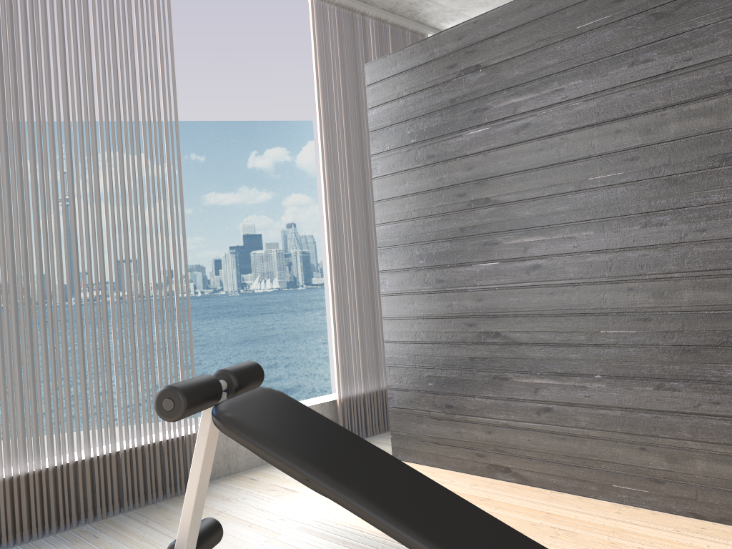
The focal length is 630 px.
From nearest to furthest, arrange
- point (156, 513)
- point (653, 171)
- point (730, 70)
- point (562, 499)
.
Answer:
point (730, 70), point (653, 171), point (562, 499), point (156, 513)

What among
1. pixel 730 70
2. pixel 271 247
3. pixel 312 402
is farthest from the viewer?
pixel 271 247

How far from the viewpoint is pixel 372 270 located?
159 inches

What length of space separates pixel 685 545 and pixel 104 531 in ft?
7.28

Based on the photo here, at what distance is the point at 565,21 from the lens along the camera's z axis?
2.61 meters

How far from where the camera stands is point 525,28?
9.00 feet

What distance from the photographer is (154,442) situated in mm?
3041

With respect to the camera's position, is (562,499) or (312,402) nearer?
(562,499)

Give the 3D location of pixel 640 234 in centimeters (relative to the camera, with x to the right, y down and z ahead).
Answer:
(105, -15, 243)

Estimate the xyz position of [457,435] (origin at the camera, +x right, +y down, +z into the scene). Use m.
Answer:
(0.45, 0.79, 3.09)

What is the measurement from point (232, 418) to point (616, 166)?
1.82m

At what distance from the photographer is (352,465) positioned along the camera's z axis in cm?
148

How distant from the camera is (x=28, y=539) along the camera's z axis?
8.41 ft

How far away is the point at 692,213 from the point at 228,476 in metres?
2.50

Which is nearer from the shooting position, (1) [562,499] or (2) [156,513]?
(1) [562,499]

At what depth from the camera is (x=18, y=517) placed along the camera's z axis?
255 cm

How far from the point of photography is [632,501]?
2.49 metres

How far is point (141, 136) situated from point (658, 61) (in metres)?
31.7

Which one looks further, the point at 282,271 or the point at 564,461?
the point at 282,271

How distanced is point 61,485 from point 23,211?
1155 mm

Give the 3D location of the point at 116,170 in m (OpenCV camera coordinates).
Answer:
(-1.15, -0.48, 2.91)

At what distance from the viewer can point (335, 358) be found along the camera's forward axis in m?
3.79

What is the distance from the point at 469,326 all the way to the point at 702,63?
56.7 inches
